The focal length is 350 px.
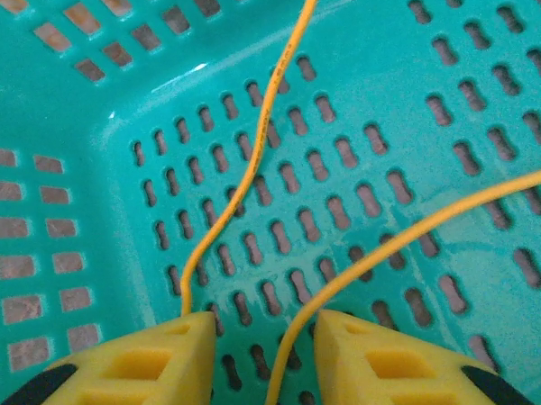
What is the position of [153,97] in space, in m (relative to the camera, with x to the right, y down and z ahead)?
(-0.050, -0.045, 0.149)

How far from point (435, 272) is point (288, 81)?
3.28 inches

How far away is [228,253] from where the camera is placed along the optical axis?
13.0cm

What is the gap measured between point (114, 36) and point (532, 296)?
160 mm

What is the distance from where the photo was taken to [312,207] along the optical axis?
0.122m

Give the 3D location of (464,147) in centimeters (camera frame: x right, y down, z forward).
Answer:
(6.3, -1.8, 11.4)

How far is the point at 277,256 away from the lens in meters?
0.123

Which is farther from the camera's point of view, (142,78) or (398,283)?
(142,78)

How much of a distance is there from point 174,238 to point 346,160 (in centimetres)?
7.1

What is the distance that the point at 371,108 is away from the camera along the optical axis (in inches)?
4.80

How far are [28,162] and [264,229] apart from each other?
90 millimetres

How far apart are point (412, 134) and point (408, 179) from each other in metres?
0.015

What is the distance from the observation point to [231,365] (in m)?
0.122

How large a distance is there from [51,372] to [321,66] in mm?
120

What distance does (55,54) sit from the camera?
12.6 cm

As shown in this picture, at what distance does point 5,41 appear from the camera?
115mm

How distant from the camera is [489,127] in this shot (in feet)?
0.364

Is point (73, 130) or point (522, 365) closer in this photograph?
point (522, 365)

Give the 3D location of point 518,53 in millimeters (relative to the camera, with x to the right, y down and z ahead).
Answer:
(79, -48, 111)

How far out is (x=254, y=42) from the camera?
140 millimetres

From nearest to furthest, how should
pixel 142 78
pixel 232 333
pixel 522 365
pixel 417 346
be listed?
1. pixel 417 346
2. pixel 522 365
3. pixel 232 333
4. pixel 142 78

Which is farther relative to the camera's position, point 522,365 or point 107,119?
point 107,119

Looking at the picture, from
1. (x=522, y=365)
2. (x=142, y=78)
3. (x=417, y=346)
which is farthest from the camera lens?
(x=142, y=78)
